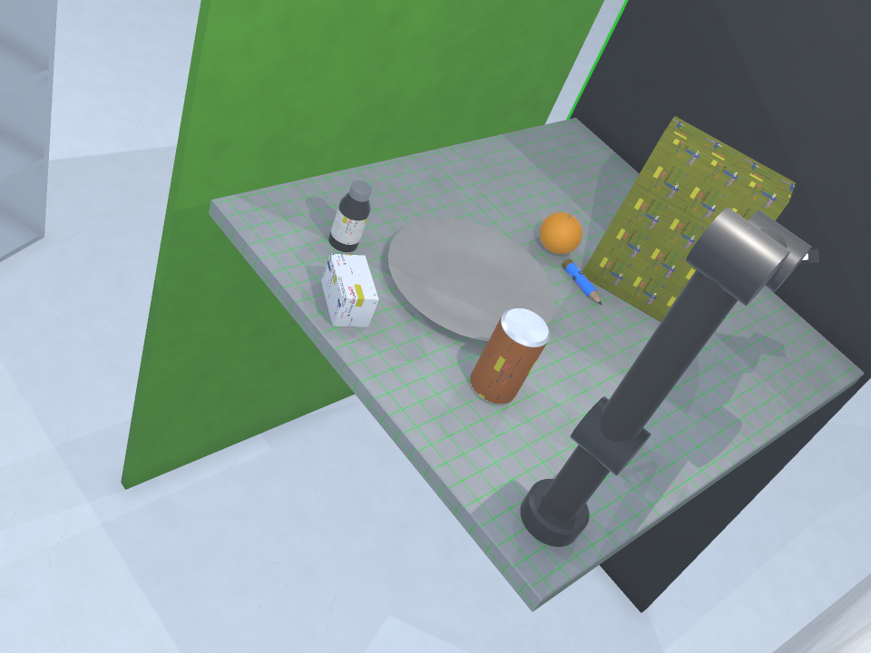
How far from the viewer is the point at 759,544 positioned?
2.375 metres

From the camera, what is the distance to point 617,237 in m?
1.439

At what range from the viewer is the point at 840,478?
2.649 meters

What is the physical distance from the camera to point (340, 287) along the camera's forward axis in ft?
4.022

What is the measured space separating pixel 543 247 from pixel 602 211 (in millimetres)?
190

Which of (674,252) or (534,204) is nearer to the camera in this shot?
(674,252)

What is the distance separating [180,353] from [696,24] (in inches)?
41.82

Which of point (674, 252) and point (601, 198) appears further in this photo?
point (601, 198)

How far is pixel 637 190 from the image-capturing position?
1383 mm

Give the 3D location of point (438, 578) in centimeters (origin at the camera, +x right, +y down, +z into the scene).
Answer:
(0.7, 53.2, 200.9)

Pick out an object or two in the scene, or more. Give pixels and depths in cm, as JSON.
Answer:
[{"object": "box", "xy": [349, 290], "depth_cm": 122.8}, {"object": "plate", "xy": [466, 275], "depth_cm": 140.7}]

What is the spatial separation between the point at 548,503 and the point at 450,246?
48.3 cm

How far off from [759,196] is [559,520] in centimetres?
54.5

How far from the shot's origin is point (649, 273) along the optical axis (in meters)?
1.449

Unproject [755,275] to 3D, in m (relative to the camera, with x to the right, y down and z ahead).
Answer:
(0.265, -0.042, 0.788)

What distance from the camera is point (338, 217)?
1.329 m

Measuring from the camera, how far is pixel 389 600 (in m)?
1.935

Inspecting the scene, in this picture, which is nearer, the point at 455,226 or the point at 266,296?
the point at 455,226
